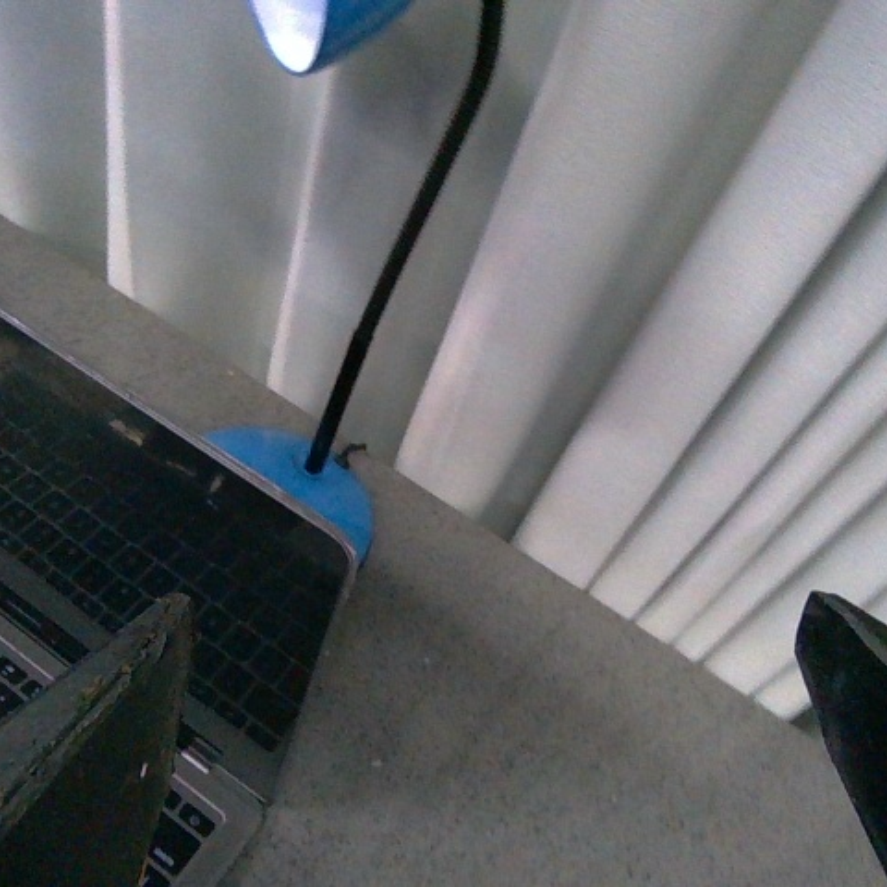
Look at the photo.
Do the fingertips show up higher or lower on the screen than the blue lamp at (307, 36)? lower
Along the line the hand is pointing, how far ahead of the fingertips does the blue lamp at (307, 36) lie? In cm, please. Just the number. 19.8
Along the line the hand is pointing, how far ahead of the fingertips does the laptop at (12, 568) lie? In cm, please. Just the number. 21.8
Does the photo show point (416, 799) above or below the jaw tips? below
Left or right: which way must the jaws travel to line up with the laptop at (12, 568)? left
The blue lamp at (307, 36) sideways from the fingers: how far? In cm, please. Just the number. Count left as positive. 4.7
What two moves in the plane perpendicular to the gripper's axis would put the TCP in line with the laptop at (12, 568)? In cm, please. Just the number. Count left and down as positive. (22.1, 17.0)
